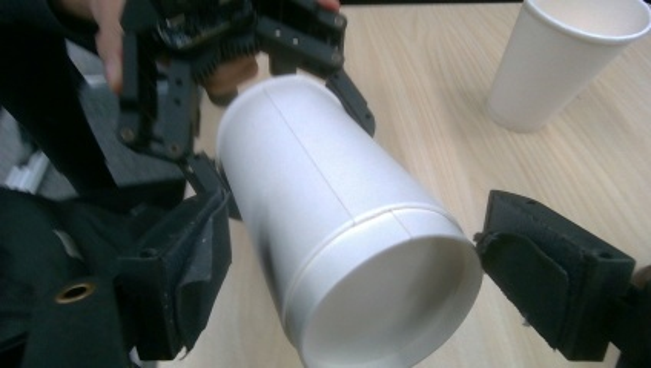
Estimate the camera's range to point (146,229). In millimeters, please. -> 359 millimeters
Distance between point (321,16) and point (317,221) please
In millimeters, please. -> 129 millimeters
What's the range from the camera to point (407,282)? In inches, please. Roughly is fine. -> 4 inches
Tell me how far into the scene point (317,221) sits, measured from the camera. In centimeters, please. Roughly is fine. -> 10 centimeters
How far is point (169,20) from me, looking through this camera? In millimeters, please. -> 158 millimeters
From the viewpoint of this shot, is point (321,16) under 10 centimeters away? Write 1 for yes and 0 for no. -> 0
